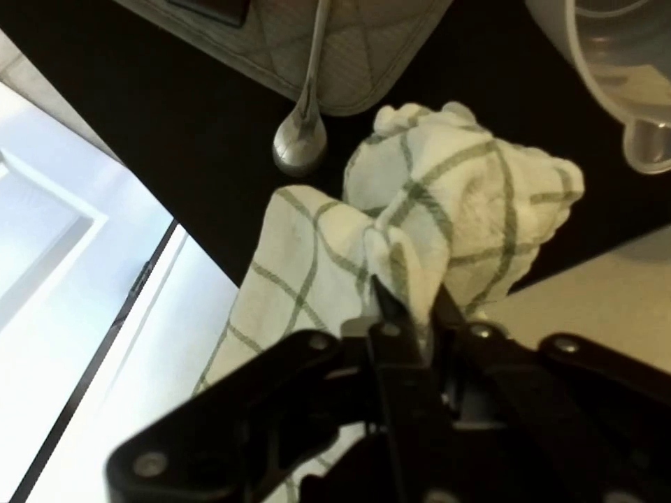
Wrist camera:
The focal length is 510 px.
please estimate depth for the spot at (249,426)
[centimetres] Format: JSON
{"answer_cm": 9.4}
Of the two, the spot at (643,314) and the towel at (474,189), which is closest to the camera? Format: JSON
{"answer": "towel at (474,189)"}
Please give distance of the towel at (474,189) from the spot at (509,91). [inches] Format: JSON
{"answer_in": 6.6}
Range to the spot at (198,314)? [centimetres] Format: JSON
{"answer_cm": 72.5}
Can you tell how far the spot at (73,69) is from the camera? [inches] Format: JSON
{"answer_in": 11.7}
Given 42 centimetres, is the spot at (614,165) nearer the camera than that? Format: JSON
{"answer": true}
